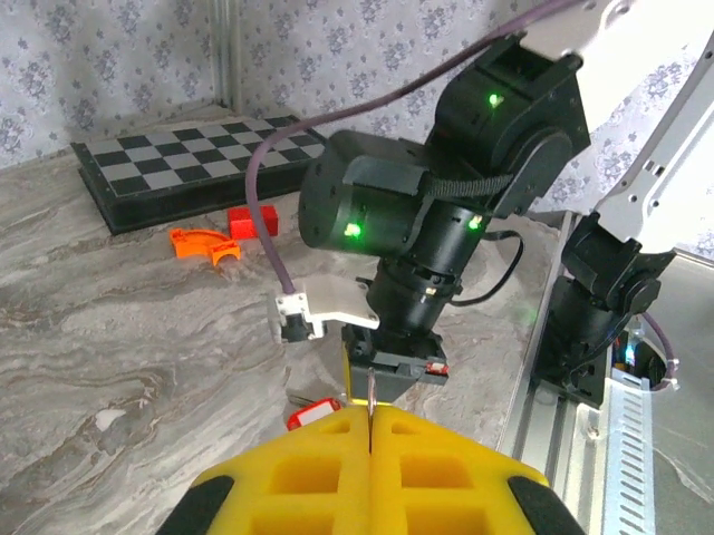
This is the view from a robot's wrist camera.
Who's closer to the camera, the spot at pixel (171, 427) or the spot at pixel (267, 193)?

the spot at pixel (171, 427)

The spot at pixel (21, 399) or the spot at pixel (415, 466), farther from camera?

the spot at pixel (21, 399)

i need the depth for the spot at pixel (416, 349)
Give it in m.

about 0.313 metres

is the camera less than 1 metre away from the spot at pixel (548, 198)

yes

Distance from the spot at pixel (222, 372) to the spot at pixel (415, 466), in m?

about 0.361 metres

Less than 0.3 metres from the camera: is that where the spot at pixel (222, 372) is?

no

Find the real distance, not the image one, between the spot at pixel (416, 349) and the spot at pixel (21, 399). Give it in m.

about 0.322 metres

